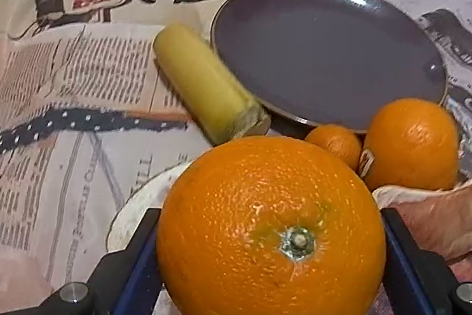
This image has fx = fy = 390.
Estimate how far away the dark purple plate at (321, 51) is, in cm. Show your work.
Real size ≈ 19.5 cm
Opposite edges: (214, 17), (444, 96)
Size in pixels = √((444 − 214)² + (96 − 17)²) = 243 px
Depth = focal length × real size / size in pixels = 390 × 19.5 / 243 = 31.3 cm
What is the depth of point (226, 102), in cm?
22.5
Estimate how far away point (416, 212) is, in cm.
17.1
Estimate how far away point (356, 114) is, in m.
0.270
